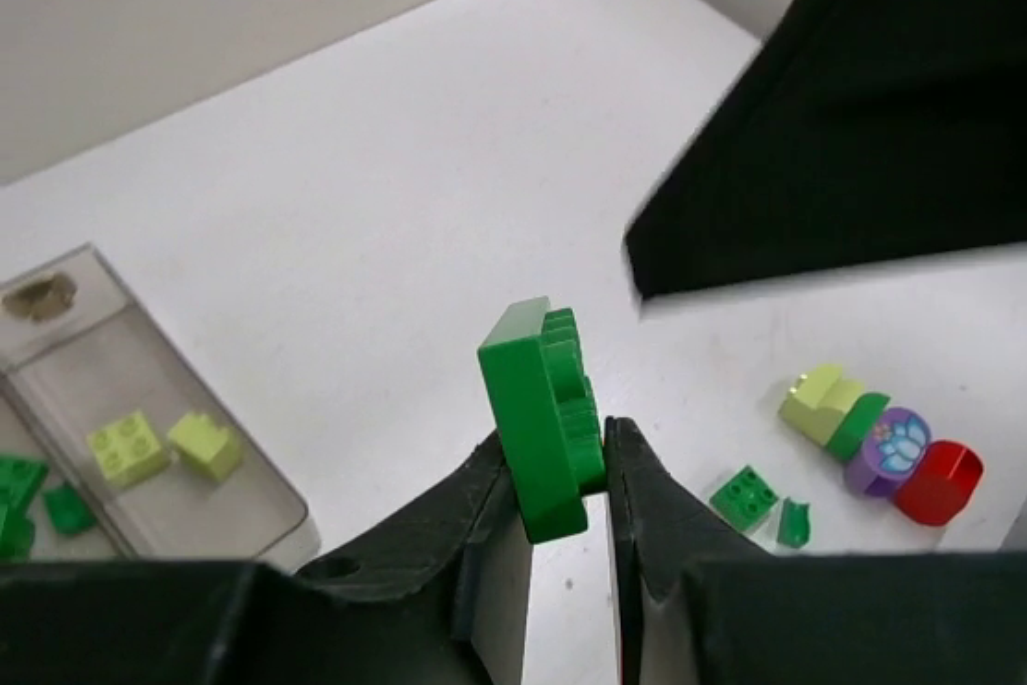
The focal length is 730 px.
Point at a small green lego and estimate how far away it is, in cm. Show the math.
Location: (745, 499)
Edge pixels: (728, 484), (763, 519)
Size in pixels = √((763 - 728)² + (519 - 484)²) = 49 px
Actual size ≈ 3.2 cm
Depth = focal length × actual size / size in pixels = 730 × 3.2 / 49 = 47.7 cm
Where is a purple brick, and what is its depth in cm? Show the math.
Location: (896, 442)
Edge pixels: (863, 493), (917, 414)
Size in pixels = √((917 - 863)² + (493 - 414)²) = 96 px
Actual size ≈ 6.9 cm
Depth = focal length × actual size / size in pixels = 730 × 6.9 / 96 = 52.5 cm
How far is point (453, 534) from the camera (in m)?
0.09
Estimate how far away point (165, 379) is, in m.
0.47
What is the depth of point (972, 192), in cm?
9.4
